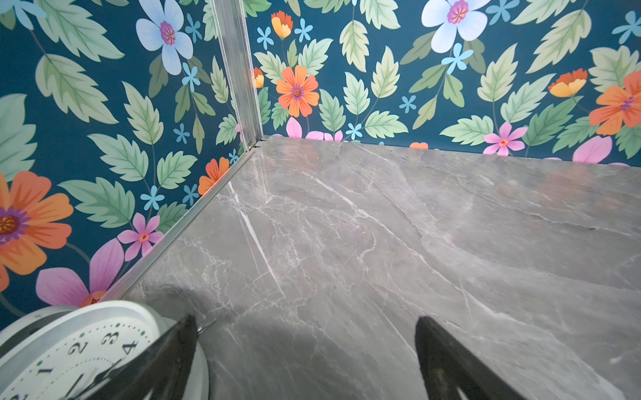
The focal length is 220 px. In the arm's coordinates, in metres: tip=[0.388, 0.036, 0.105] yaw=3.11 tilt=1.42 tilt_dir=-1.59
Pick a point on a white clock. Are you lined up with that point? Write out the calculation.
White clock: at (101, 335)
Where the gripper would land if lowered straight down: below the picture
Error right in the picture ~ -0.126 m
Error up in the picture ~ 0.021 m
Picture right, in the arm's axes = (cos(yaw), sin(yaw)) = (cos(3.11), sin(3.11)) = (-1.000, 0.032)
Picture up, in the arm's axes = (-sin(yaw), cos(yaw)) = (-0.032, -1.000)
Move = error right * picture right + error up * picture up = -0.126 * (-1.000, 0.032) + 0.021 * (-0.032, -1.000) = (0.125, -0.025) m
New position = tip + move = (0.388, 0.036) + (0.125, -0.025) = (0.513, 0.011) m
Distance to move = sqrt(0.125**2 + (-0.025)**2) = 0.127 m
Lined up (within 0.02 m)? 0.127 >= 0.02, so no
